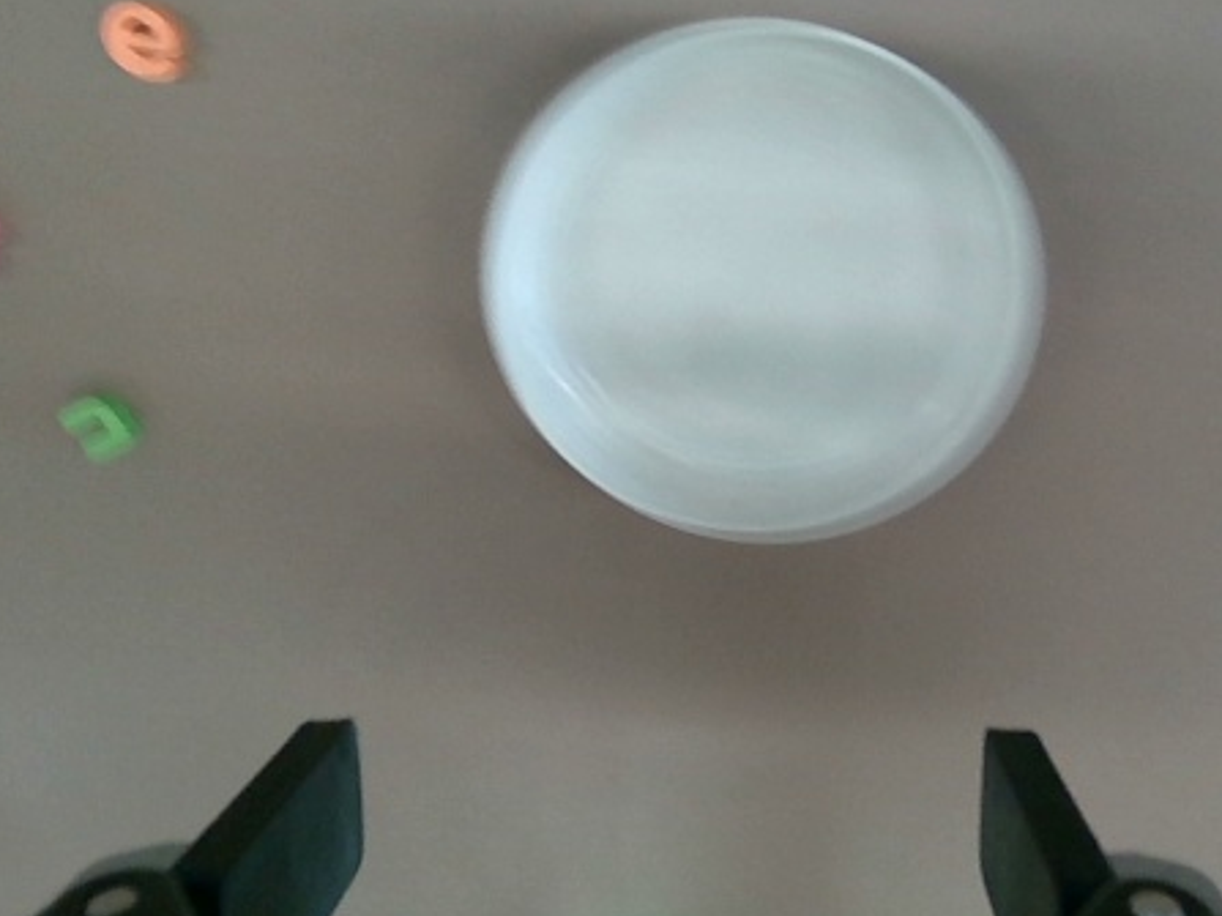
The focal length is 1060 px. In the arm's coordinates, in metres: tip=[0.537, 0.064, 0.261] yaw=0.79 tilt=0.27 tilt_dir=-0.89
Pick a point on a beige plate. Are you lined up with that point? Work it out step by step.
Beige plate: at (764, 277)
Where the gripper would land: (735, 266)
Error right in the picture ≈ 0.011 m
Error up in the picture ≈ -0.004 m
Picture right, in the arm's axes = (cos(yaw), sin(yaw)) = (cos(0.79), sin(0.79)) = (0.704, 0.710)
Picture up, in the arm's axes = (-sin(yaw), cos(yaw)) = (-0.710, 0.704)
Move = error right × picture right + error up × picture up = 0.011 × (0.704, 0.710) + (-0.004) × (-0.710, 0.704) = (0.011, 0.005) m
Target = tip + move = (0.537, 0.064) + (0.011, 0.005) = (0.548, 0.069) m
Distance to move = √(0.011² + 0.005²) = 0.012 m
Lined up (within 0.02 m)? 0.012 < 0.02, so yes
